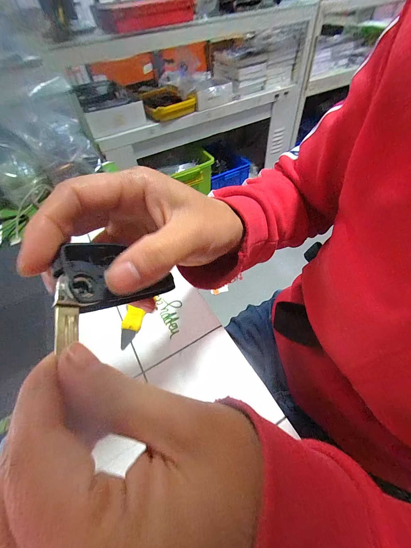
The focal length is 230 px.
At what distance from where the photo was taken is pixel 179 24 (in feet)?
2.67

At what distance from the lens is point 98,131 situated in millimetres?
917

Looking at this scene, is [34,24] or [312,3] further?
[312,3]

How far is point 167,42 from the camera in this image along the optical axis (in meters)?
0.89

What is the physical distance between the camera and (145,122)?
101.7 centimetres

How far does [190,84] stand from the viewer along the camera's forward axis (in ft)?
3.63

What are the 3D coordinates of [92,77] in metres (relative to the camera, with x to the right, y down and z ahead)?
(-0.568, -0.986, 1.174)

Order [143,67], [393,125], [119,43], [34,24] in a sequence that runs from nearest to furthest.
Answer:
[393,125], [34,24], [119,43], [143,67]

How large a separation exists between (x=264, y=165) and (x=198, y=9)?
0.83m

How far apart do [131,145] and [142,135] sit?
6.5 cm

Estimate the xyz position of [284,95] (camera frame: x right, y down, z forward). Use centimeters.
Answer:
(44.1, -99.4, 130.5)

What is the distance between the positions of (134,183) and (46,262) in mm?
56

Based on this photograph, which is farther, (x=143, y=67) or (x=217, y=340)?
(x=143, y=67)

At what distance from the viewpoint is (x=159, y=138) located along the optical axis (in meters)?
1.09

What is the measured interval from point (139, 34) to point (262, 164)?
0.97 meters

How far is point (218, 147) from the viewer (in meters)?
1.33

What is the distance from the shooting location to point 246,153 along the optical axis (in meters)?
1.46

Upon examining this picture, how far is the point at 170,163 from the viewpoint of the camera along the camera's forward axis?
1.25m

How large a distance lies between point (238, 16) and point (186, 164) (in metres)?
0.60

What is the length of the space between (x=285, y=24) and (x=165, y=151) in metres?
0.79

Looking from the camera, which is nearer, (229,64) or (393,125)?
(393,125)

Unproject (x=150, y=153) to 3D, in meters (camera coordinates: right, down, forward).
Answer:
(-0.267, -0.579, 1.128)

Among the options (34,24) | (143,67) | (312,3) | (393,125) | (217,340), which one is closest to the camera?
(393,125)
